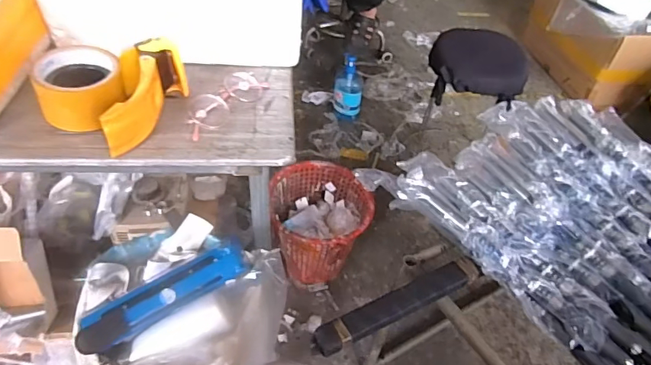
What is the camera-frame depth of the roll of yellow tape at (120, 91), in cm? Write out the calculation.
Edge pixels: (33, 88), (189, 88)
Physical span across the line of sight ≈ 18.9 cm
Span in the image = 189 − 33 = 156 px
Focal length ≈ 470 px
Depth = focal length × physical span / span in the image = 470 × 18.9 / 156 = 56.9 cm
